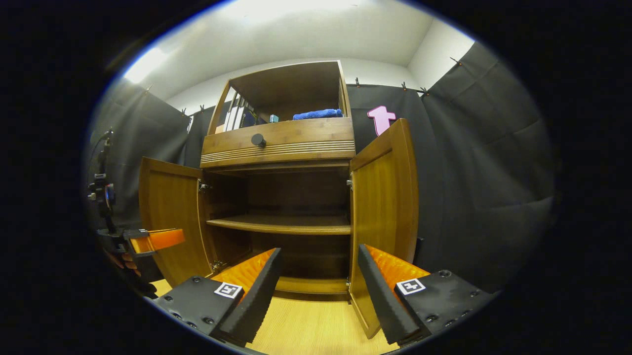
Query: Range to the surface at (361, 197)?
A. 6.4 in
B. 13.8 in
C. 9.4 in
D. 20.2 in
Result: B.
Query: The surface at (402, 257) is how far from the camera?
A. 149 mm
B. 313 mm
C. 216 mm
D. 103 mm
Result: A.
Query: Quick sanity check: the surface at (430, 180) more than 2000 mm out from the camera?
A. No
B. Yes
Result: A.
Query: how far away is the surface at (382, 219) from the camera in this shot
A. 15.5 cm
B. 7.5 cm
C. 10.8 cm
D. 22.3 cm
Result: D.
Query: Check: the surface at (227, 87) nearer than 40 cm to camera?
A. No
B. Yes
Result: A.
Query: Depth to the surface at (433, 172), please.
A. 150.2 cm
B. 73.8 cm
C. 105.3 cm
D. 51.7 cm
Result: B.
